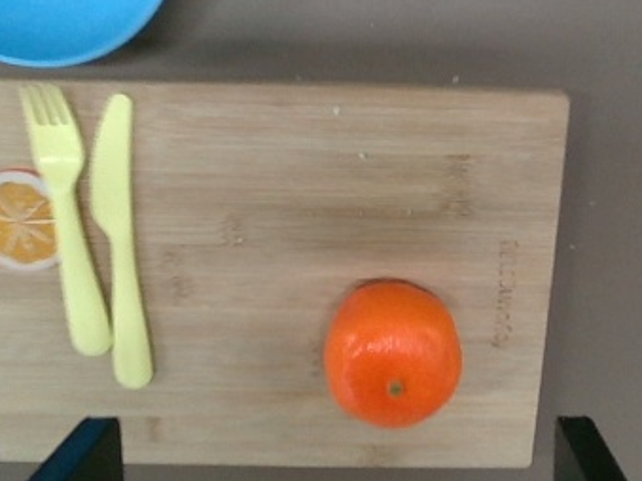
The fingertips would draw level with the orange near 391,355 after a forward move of 7.8 in.
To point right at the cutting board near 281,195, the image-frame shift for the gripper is up.
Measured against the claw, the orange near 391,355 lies right.
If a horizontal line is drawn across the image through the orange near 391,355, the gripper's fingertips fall below it.
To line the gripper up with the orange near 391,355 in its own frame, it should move 0.5 in right and 2.2 in down.
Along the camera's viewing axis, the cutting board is 15.7 in out.
